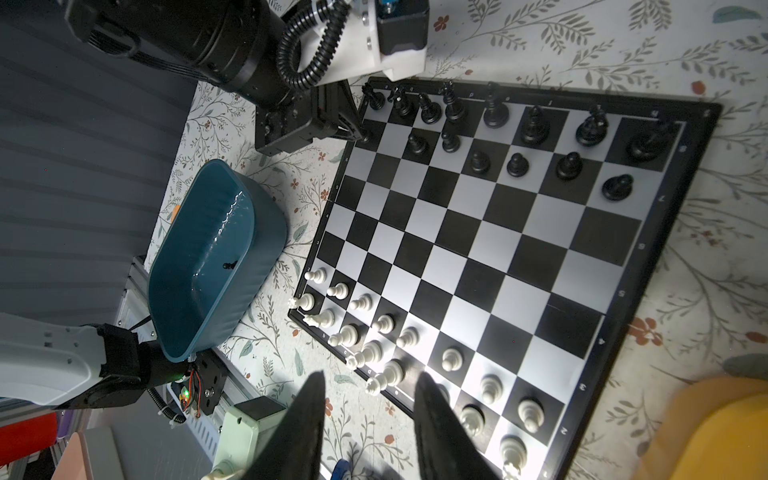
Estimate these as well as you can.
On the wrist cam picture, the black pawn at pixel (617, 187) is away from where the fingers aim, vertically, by 3.3 cm up.
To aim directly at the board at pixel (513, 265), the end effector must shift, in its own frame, down.
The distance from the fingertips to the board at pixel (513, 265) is 16.7 cm.
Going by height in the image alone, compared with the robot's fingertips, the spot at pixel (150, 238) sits higher.
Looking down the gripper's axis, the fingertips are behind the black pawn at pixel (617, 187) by 10.7 cm.
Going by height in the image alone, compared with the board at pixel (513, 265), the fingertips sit lower.
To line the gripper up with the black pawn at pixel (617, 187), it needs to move 16.4 cm to the right.
